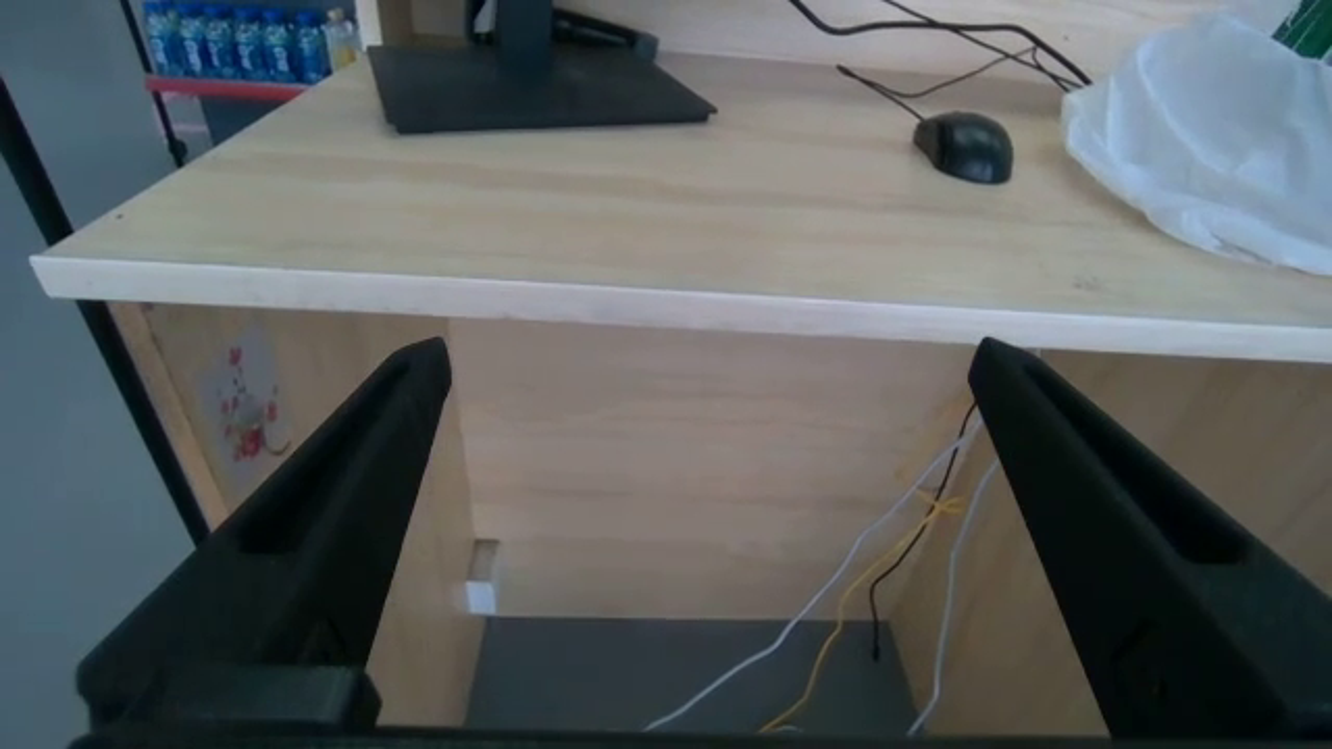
The mouse at [964, 142] is fixed in place; which horizontal direction should the bag at [1199, 132] be shifted to reach it?
left

Is the 13 centimeters finger gap wide enough to fit the mouse at [964, 142]? (yes/no)
Yes.

